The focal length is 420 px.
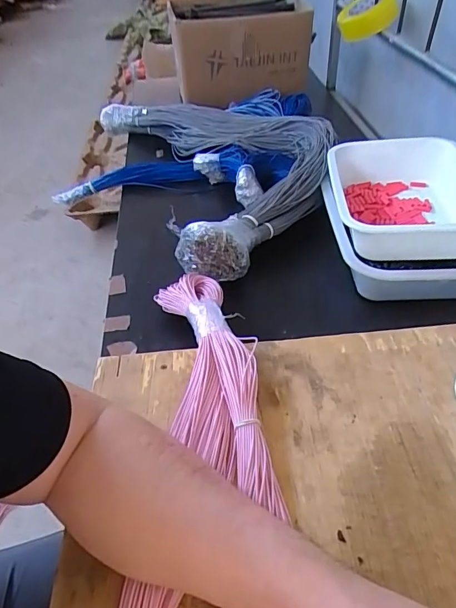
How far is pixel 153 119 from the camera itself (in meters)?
1.005

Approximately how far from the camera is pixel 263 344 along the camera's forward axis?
52.1 centimetres

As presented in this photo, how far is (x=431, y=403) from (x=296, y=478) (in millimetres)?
169

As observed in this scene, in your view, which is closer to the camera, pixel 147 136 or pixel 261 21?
pixel 261 21

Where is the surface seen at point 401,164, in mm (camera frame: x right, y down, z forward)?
(323, -259, 782)

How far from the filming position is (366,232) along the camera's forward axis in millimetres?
544

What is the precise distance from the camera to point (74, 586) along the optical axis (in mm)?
350

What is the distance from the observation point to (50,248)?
182.0cm

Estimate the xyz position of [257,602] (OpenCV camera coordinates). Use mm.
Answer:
(19, 196, 276)

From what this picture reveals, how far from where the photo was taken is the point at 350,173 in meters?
0.798

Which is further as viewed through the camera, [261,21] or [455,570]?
[261,21]

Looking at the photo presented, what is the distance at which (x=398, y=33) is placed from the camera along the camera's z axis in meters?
0.910

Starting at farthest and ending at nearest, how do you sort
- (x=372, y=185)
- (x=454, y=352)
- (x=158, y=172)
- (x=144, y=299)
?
(x=158, y=172), (x=372, y=185), (x=144, y=299), (x=454, y=352)

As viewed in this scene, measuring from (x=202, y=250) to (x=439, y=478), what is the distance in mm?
411

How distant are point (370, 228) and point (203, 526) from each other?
0.403 metres

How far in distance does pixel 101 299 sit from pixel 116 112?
0.780 meters

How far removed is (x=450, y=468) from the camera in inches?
15.68

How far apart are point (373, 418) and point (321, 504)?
10.9 centimetres

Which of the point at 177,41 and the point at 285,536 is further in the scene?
the point at 177,41

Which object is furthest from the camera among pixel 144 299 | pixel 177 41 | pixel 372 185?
pixel 177 41

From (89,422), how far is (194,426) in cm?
11.9

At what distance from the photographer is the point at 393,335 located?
51.6 centimetres

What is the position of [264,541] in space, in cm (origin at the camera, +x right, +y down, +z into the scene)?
(2.4, 15.8, 27.9)
